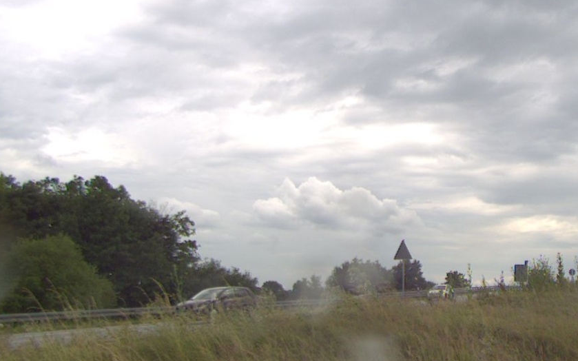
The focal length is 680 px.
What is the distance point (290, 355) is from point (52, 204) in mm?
72054

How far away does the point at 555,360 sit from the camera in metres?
10.9

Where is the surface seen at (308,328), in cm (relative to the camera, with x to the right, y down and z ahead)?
(33, 233, 1110)

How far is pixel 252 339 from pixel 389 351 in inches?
83.5

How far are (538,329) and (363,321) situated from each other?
3164 millimetres

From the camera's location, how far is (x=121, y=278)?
72.9m

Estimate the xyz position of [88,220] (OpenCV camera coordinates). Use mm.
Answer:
(-20630, 4302, 75018)

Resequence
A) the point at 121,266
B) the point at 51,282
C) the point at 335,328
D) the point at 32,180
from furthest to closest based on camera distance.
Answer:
the point at 32,180
the point at 121,266
the point at 51,282
the point at 335,328

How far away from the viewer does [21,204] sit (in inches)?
3014

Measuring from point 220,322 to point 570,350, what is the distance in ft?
20.3

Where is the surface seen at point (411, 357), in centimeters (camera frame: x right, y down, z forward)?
(181, 250, 971)

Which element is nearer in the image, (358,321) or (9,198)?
(358,321)

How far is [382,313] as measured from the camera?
12.0 metres

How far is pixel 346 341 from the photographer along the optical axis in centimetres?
1001

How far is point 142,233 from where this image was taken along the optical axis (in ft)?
268

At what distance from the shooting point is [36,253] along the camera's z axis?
154 ft

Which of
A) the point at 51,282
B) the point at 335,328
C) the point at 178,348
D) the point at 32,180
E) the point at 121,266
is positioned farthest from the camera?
the point at 32,180

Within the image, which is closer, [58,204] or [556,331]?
[556,331]

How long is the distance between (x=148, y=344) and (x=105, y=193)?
235 feet

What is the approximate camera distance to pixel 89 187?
254 ft

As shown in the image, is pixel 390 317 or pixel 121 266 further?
pixel 121 266

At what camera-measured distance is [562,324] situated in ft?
38.7

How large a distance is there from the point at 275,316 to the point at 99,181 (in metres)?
69.6
